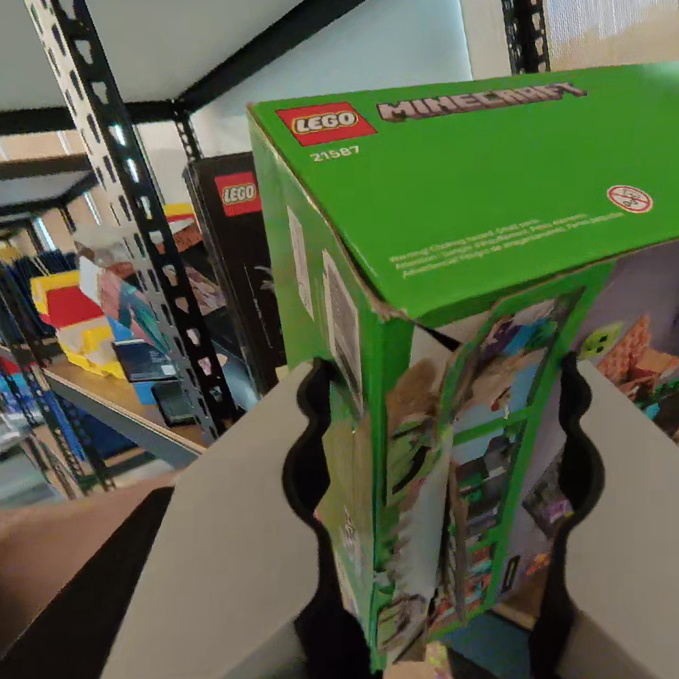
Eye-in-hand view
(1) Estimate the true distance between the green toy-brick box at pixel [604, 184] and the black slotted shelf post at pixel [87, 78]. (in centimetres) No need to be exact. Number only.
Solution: 50
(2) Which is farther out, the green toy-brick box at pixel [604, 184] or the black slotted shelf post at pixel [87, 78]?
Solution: black slotted shelf post
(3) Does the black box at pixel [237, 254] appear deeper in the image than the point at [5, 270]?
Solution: No
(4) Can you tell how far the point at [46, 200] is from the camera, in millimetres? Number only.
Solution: 3208
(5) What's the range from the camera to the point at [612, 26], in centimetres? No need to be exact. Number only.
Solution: 73
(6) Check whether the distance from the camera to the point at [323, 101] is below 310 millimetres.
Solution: Yes
